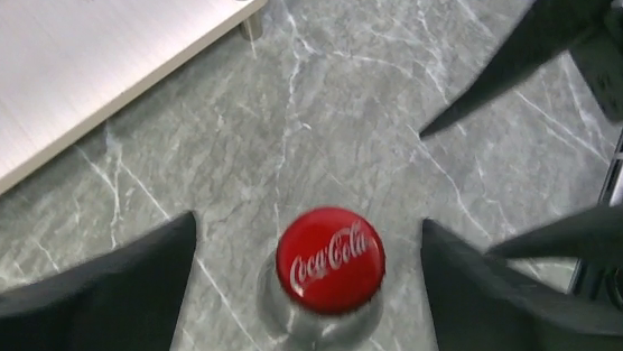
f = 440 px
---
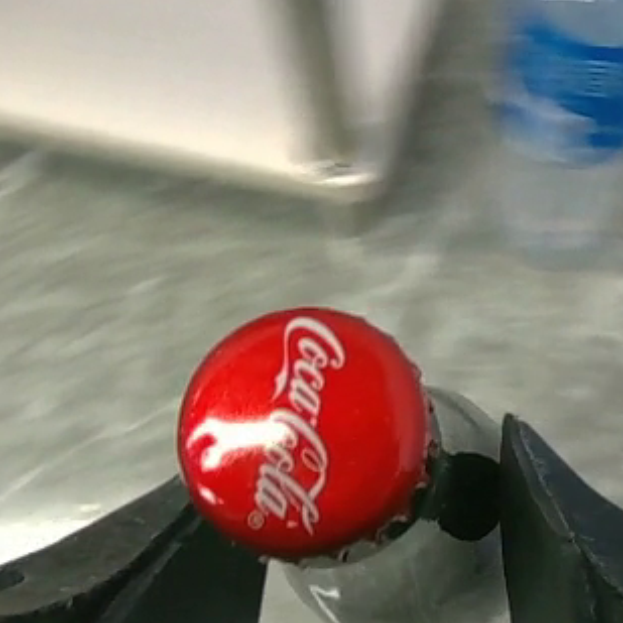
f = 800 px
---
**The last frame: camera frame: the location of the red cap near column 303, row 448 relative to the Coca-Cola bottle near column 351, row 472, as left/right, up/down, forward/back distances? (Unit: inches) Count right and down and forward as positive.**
-0.2, -0.1, 0.0

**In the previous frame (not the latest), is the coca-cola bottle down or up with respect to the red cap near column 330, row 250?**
down

